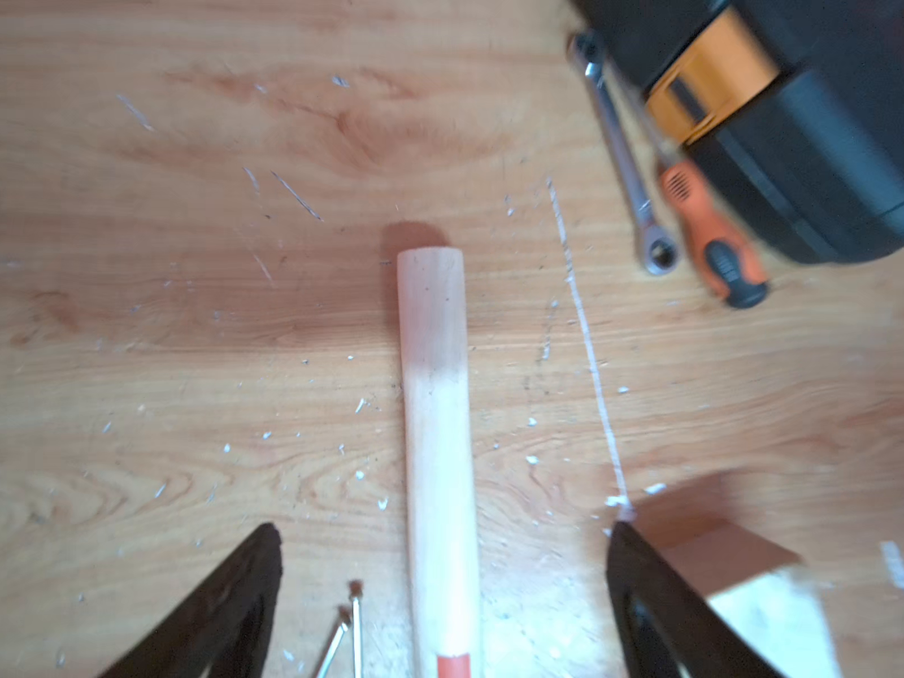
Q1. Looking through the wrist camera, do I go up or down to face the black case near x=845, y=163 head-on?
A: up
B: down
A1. A: up

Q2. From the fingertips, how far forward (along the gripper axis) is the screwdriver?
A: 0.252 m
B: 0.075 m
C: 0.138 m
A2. C: 0.138 m

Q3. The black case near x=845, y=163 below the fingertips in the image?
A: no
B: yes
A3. A: no

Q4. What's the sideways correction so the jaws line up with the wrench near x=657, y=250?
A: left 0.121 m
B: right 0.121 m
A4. B: right 0.121 m

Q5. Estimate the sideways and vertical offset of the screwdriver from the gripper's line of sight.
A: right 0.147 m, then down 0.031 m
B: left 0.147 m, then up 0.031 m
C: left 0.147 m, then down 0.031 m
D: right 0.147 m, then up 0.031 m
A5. D: right 0.147 m, then up 0.031 m

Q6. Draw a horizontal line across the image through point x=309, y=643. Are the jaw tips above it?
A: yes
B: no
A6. A: yes

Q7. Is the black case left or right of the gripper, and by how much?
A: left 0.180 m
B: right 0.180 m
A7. B: right 0.180 m

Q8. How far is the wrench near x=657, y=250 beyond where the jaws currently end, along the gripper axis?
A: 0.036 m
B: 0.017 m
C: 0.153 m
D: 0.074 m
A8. C: 0.153 m

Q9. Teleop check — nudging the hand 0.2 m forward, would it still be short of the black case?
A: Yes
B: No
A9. B: No

